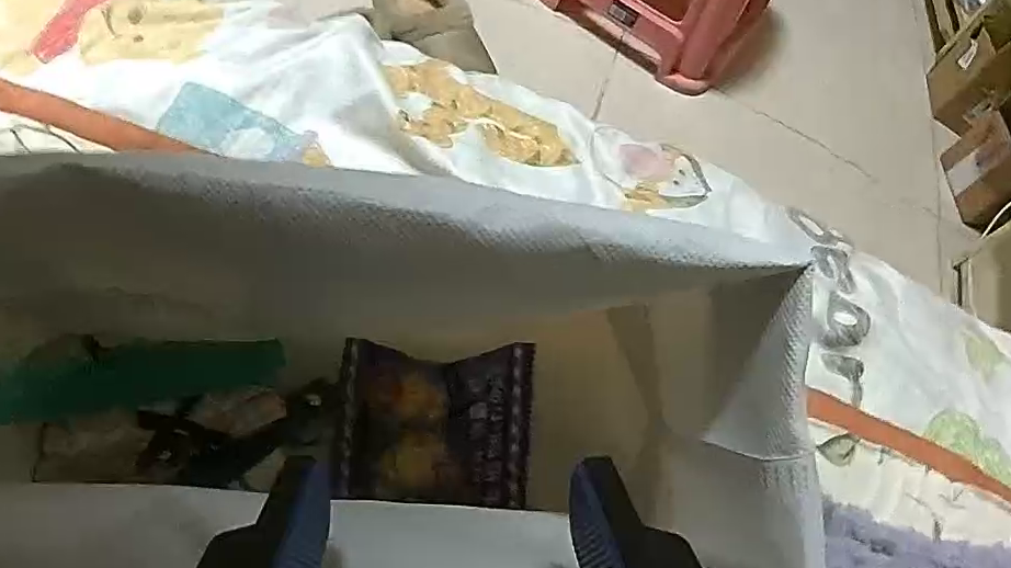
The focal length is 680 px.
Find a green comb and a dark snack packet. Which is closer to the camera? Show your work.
Green comb: pixel (79, 381), depth ≈ 20.8 cm
Dark snack packet: pixel (441, 418), depth ≈ 27.6 cm
Depths: 20.8 < 27.6
Answer: green comb
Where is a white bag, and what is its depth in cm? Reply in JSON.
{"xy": [243, 242], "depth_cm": 15.4}
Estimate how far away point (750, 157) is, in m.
0.808
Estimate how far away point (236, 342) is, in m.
0.236
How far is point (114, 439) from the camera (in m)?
0.207
